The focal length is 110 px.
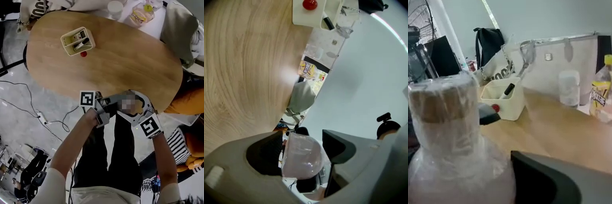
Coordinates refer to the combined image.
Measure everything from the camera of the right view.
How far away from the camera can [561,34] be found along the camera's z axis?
51.1 centimetres

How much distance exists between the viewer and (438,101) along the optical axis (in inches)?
2.18

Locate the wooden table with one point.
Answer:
[587, 133]

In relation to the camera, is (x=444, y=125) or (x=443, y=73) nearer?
(x=444, y=125)

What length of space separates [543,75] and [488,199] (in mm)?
497

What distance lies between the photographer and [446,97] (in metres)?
0.057

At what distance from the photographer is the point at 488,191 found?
72 mm

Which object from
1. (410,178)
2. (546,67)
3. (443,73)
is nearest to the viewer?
(410,178)

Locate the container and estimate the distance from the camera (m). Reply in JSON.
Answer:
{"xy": [458, 163], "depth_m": 0.068}

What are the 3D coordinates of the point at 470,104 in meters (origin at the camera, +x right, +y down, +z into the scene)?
(-0.024, 0.002, 0.068)

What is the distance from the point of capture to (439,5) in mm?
1859

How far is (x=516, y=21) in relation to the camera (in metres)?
0.712

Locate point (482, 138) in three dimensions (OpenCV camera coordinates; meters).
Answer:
(-0.019, 0.028, 0.085)

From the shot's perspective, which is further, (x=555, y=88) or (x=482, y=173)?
(x=555, y=88)

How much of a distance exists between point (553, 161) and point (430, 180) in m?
0.090

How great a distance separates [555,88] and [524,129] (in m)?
0.246

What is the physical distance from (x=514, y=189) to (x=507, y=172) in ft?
0.061

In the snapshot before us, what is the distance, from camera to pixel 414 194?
50mm

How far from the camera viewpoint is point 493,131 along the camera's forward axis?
352 mm
